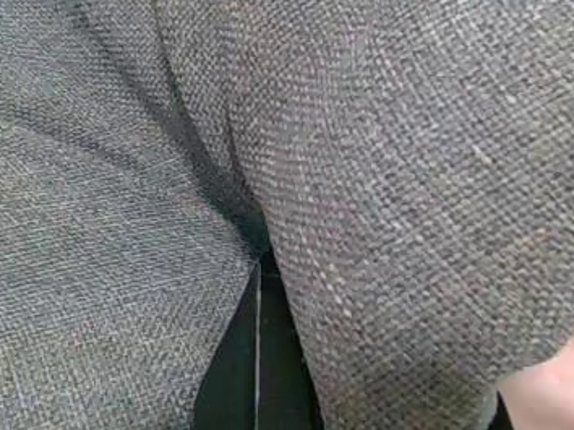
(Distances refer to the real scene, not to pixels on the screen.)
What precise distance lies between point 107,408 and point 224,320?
0.020 metres

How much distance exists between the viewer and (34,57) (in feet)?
0.358

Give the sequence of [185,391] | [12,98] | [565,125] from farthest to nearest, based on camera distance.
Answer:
[12,98] → [185,391] → [565,125]

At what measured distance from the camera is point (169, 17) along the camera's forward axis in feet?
0.317

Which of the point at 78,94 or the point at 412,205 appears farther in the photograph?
the point at 78,94

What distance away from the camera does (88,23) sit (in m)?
0.106

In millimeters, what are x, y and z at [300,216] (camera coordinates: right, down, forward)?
(1, 0, 70)

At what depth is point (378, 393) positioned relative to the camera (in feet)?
0.207

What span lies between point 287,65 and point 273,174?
0.013 m

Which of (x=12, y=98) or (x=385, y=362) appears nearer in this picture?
(x=385, y=362)

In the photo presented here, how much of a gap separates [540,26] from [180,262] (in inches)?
2.43

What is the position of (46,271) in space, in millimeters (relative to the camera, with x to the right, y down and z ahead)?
(-35, 8, 94)

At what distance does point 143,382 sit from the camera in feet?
0.286

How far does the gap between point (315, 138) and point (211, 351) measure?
37 mm

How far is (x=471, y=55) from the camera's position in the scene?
0.062 meters

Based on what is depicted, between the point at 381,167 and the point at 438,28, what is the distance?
0.050 ft

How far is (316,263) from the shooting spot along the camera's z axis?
67 mm

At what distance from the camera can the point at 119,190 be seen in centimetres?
10.5

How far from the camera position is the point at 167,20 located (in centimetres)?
9.7

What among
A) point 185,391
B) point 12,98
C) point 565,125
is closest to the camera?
point 565,125

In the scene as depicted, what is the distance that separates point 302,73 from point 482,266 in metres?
0.031

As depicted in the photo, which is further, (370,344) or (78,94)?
(78,94)

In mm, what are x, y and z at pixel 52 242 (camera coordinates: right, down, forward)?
(-35, 4, 98)
